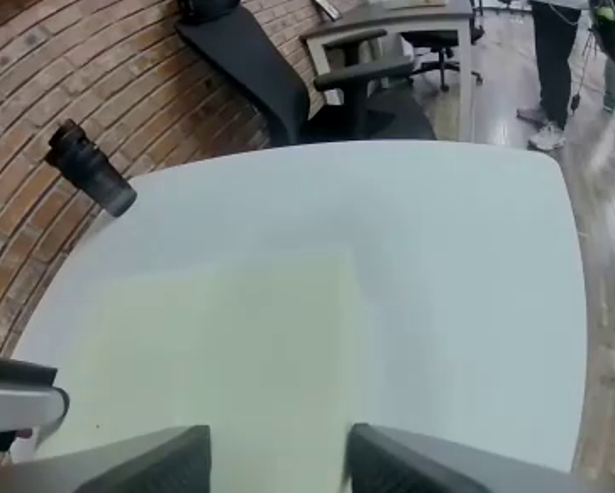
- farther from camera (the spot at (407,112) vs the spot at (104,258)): spot at (407,112)
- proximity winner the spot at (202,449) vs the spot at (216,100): spot at (202,449)
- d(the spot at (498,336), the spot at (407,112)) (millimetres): 1050
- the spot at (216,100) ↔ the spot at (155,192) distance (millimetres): 603
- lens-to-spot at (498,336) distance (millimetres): 135
